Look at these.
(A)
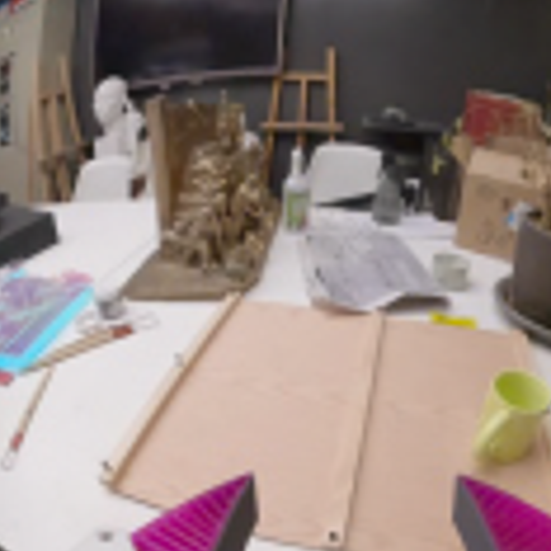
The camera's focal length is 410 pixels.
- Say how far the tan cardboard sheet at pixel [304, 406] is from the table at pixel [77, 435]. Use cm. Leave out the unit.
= 33.3
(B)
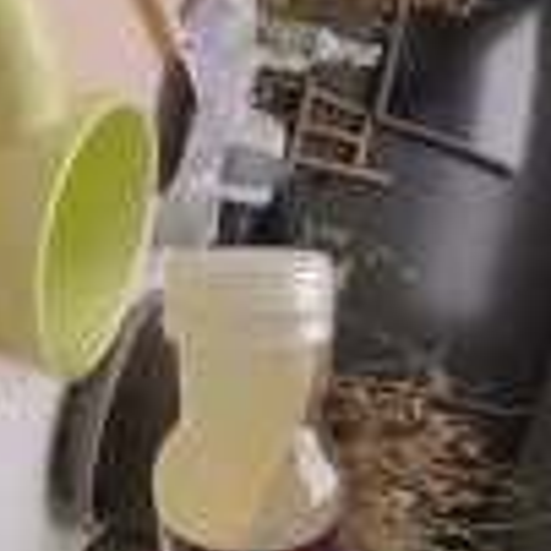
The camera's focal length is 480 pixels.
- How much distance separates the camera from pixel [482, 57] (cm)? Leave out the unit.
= 241.3
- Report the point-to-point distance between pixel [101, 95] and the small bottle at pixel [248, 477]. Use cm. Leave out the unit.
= 9.3
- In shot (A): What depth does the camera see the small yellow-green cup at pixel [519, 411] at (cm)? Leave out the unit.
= 37.9
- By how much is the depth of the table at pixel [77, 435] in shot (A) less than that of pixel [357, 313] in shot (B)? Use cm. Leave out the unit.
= 208.1
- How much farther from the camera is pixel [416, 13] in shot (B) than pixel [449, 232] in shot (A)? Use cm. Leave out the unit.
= 125.4
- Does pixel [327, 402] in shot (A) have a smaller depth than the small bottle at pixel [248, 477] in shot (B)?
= Nope
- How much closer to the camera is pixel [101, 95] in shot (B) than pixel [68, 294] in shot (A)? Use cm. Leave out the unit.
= 71.7
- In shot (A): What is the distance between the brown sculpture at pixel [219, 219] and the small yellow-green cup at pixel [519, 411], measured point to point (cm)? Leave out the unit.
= 69.4
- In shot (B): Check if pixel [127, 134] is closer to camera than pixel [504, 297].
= Yep
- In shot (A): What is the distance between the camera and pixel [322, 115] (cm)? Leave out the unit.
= 259.1
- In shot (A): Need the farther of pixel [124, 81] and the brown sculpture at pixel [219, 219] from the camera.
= pixel [124, 81]
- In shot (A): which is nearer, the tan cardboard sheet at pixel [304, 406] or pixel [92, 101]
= tan cardboard sheet at pixel [304, 406]
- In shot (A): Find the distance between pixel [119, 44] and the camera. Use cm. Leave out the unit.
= 252.0
